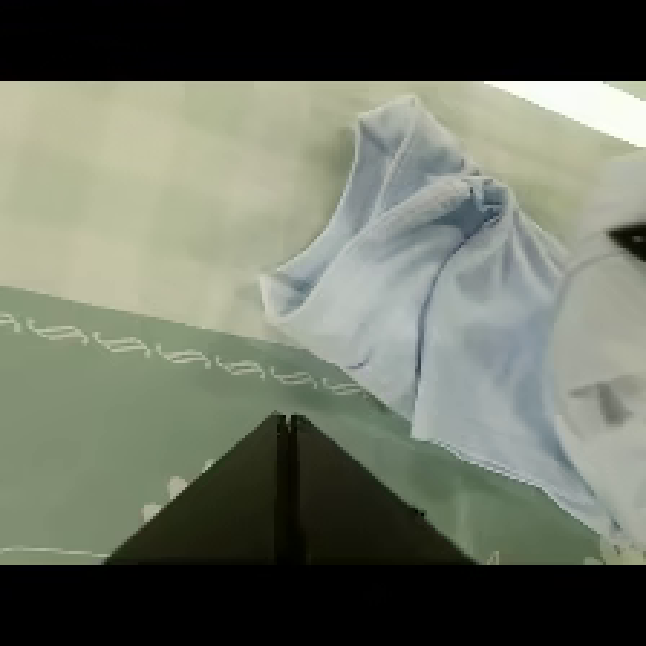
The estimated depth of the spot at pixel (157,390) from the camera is 0.387 m.
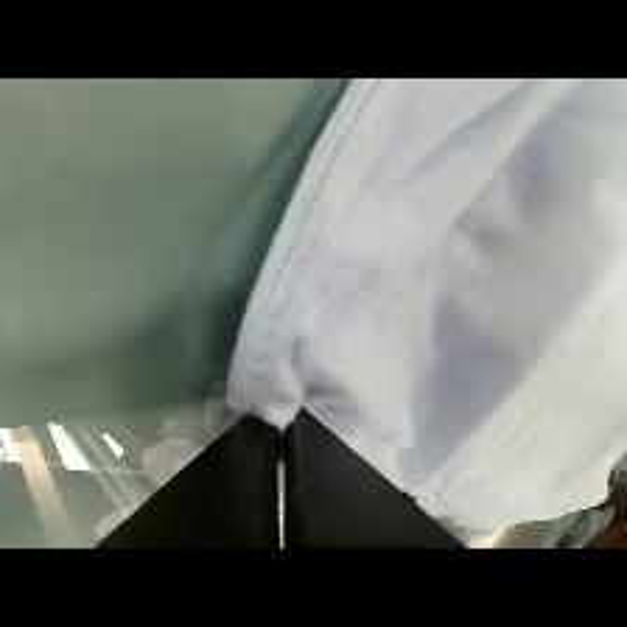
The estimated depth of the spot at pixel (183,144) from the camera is 0.114 m.
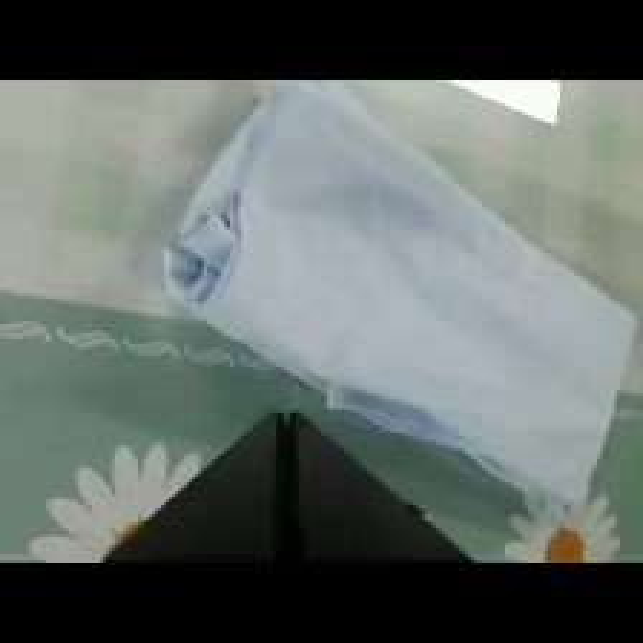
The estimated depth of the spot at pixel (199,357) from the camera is 0.393 m.
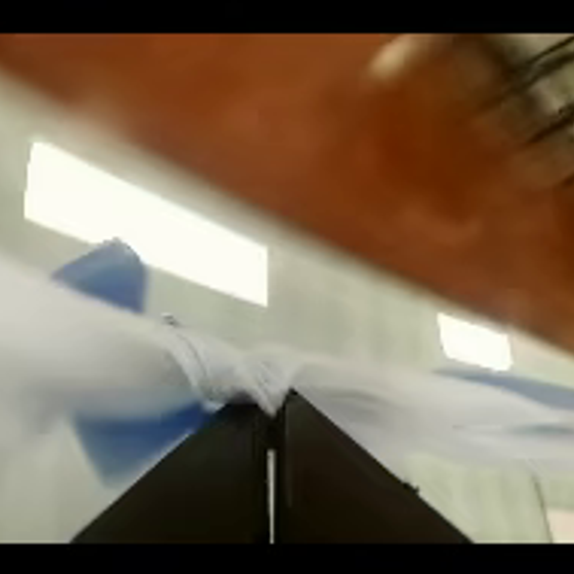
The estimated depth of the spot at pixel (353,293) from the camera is 0.815 m.
